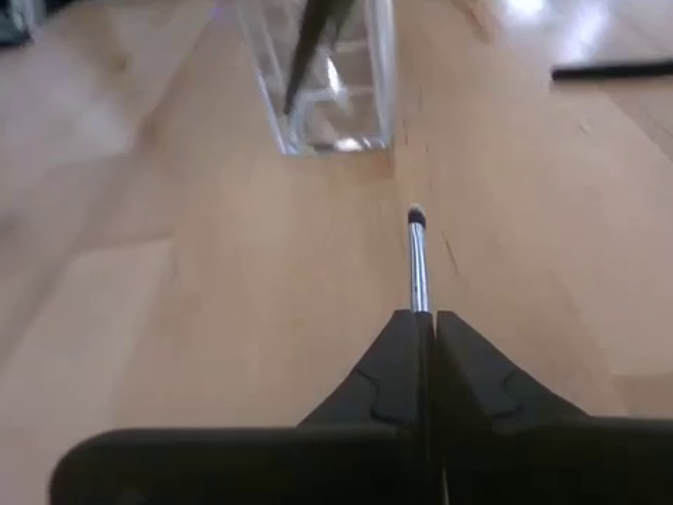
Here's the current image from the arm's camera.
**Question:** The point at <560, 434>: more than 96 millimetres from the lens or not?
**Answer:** no

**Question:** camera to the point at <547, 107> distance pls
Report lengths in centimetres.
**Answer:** Maybe 21.4 centimetres.

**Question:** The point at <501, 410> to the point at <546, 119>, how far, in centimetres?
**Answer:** Somewhere around 18.4 centimetres.

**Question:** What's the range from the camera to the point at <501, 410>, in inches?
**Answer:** The point at <501, 410> sits about 2.4 inches away.

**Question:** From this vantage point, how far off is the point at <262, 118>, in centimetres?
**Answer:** The point at <262, 118> sits about 25.5 centimetres away.

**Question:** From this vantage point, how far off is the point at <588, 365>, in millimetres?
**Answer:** It's roughly 116 millimetres from the lens.

